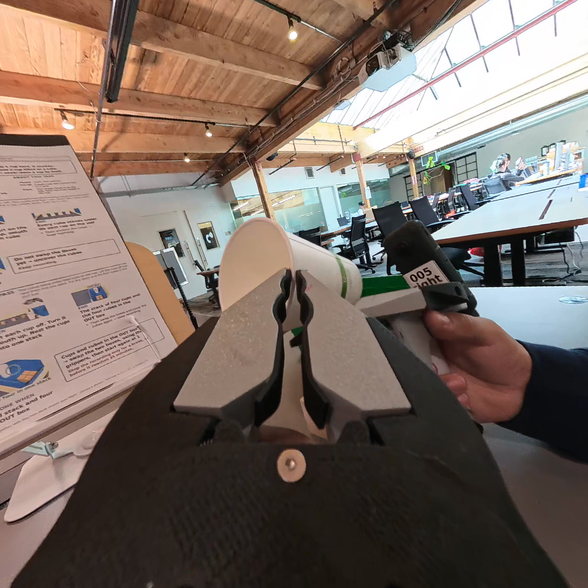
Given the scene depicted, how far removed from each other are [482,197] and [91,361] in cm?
598.8

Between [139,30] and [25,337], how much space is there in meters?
3.577

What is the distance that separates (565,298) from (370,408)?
0.627m

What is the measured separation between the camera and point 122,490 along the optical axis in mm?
49

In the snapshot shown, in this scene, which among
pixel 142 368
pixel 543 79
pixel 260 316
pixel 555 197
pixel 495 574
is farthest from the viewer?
pixel 543 79

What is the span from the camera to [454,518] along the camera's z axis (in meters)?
0.043

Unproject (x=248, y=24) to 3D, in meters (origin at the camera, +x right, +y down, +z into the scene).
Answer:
(-0.538, -3.160, 2.897)

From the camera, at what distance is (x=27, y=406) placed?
301mm

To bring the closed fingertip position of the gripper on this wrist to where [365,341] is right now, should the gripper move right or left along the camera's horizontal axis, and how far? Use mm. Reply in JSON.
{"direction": "right", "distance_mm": 25}

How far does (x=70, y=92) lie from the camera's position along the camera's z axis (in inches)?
117.63

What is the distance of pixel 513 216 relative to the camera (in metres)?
1.641

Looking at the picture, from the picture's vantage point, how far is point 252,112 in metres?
4.651

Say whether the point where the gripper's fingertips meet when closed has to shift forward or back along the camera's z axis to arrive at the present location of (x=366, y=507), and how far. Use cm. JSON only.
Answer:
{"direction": "back", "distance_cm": 10.8}

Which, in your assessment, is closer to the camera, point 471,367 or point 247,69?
point 471,367

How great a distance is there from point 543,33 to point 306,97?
3.957 metres

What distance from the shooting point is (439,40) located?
3950mm

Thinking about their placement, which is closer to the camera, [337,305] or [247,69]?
[337,305]

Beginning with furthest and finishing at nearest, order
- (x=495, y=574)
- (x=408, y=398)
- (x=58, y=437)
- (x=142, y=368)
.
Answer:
(x=58, y=437) → (x=142, y=368) → (x=408, y=398) → (x=495, y=574)

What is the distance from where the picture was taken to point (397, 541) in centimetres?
4.1

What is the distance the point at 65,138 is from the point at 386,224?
2211mm

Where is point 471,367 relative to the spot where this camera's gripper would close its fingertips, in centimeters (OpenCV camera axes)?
(15.0, 7.6, 5.6)

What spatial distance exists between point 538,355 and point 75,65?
4.590 metres

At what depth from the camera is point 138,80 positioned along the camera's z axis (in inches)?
129.22

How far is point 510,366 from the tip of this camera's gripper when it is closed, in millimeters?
198

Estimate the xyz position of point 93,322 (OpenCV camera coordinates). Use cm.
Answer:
(-29.7, 4.3, 36.6)

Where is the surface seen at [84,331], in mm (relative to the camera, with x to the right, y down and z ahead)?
(-302, 54, 356)

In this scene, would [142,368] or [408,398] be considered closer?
[408,398]
